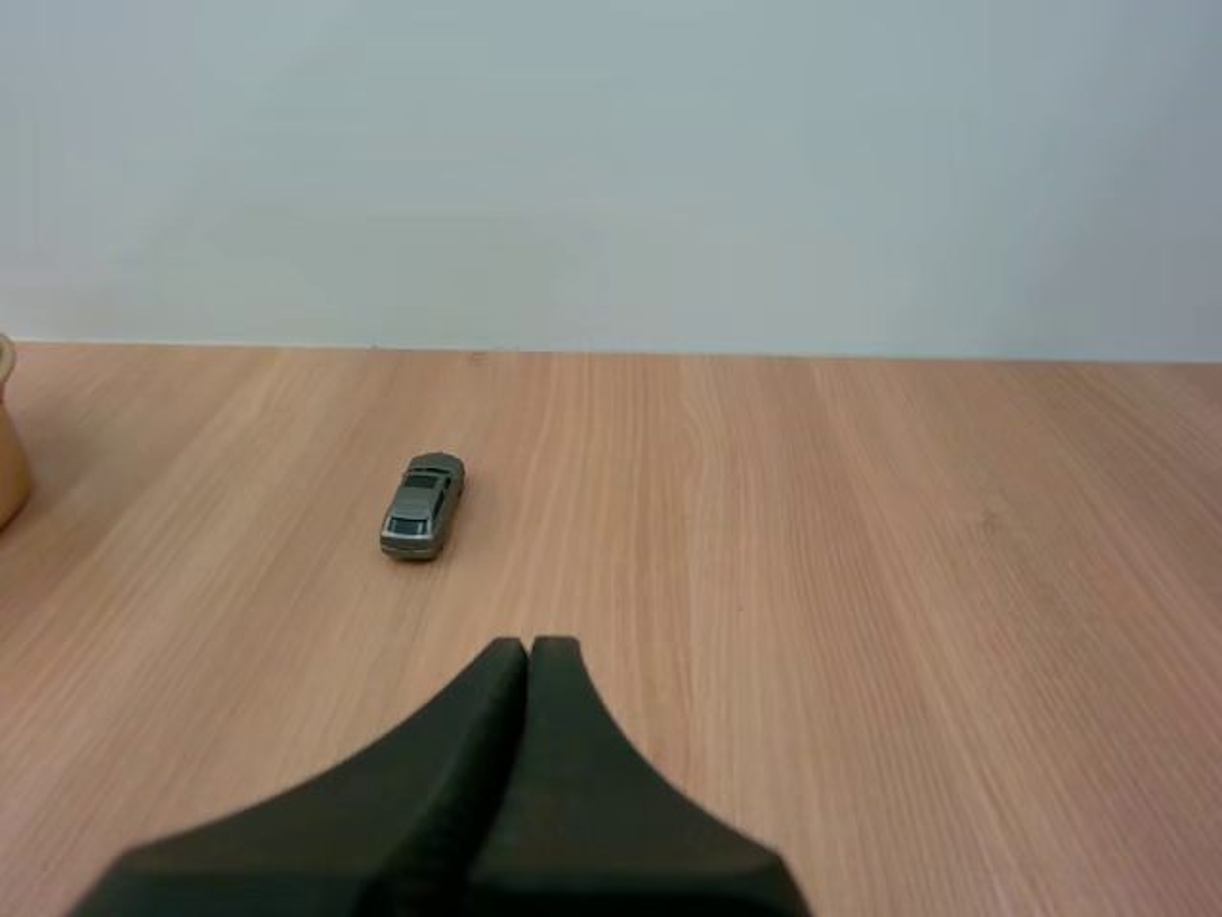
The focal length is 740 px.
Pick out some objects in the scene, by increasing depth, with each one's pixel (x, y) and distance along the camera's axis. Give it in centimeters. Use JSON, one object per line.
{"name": "gray toy car", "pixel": [417, 524], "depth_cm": 31.4}
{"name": "tan pot", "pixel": [16, 484], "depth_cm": 34.0}

